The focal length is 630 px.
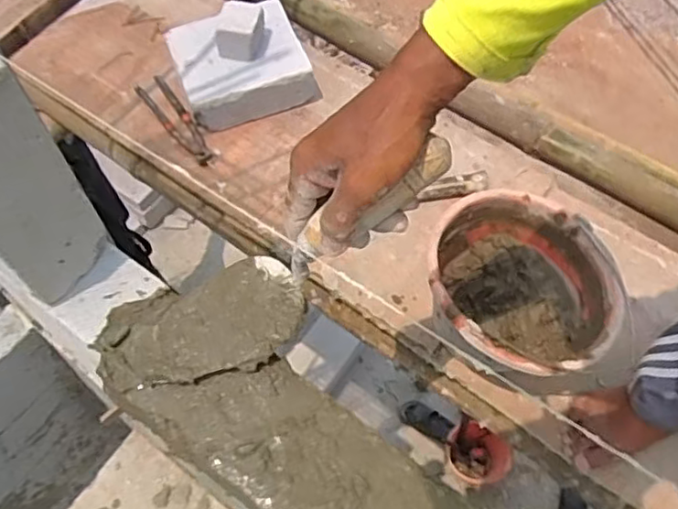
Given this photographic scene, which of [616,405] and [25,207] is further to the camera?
[616,405]

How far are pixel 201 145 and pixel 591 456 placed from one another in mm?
760

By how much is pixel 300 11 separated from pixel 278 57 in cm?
23.5

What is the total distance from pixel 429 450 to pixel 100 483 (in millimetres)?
2038

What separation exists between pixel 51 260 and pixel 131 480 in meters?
0.557

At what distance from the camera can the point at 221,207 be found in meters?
1.017

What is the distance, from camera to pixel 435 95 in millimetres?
373

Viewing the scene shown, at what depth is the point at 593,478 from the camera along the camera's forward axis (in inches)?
33.49

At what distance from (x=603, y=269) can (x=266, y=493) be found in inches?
21.85

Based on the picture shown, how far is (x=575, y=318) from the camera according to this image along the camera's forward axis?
0.861m

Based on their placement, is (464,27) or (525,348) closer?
(464,27)

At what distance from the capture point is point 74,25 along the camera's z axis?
1.249 metres

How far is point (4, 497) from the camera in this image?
141.3 cm

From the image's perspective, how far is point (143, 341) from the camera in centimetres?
47.3

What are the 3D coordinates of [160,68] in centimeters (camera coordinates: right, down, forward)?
(-33.9, -35.3, 119.2)

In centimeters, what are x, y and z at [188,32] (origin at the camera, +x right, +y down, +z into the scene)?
(-26.5, -38.9, 110.1)

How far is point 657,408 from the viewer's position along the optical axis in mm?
811

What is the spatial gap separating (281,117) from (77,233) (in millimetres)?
671

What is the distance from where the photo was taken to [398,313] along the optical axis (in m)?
0.939

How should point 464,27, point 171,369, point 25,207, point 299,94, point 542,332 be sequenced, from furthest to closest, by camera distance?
1. point 299,94
2. point 542,332
3. point 171,369
4. point 25,207
5. point 464,27

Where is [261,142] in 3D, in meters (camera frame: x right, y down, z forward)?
(-0.132, -0.191, 1.073)

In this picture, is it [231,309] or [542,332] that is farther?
[542,332]

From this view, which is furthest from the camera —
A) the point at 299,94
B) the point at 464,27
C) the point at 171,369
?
the point at 299,94
